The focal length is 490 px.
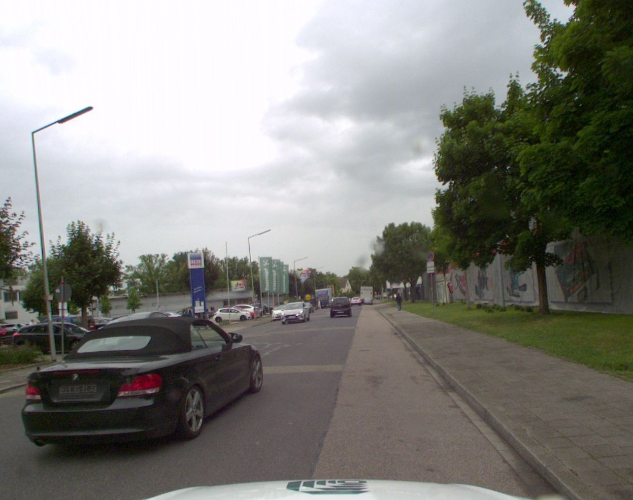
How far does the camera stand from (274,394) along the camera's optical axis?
771cm

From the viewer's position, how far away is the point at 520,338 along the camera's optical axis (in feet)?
39.7

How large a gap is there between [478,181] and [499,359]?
8964mm

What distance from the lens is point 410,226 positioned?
61975 millimetres

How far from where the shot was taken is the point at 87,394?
462 centimetres

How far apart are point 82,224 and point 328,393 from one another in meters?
23.3

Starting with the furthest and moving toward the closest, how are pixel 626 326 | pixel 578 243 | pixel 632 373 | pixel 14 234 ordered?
pixel 578 243 → pixel 14 234 → pixel 626 326 → pixel 632 373

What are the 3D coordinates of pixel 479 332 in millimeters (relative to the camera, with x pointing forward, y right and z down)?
(15228, 5149, 2597)

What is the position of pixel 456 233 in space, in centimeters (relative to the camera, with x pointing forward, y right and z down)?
(1967, 560, -58)

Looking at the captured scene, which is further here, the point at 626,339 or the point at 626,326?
the point at 626,326

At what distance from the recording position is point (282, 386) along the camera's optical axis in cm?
838

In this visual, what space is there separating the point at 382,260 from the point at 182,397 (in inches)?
2272

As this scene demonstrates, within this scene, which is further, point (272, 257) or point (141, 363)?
point (272, 257)

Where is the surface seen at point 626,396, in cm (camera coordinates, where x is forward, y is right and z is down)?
(571, 371, 173)

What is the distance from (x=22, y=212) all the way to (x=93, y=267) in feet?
27.5

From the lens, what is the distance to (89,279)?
82.6 feet

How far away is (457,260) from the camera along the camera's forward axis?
19.6 metres

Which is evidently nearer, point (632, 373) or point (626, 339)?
point (632, 373)

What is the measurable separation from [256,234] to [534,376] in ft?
144

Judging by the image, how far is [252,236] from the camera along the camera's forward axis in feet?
165

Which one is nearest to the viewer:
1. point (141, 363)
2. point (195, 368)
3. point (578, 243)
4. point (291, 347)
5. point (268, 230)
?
point (141, 363)

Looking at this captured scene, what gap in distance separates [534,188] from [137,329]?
8352 millimetres

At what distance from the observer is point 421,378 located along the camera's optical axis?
894 centimetres
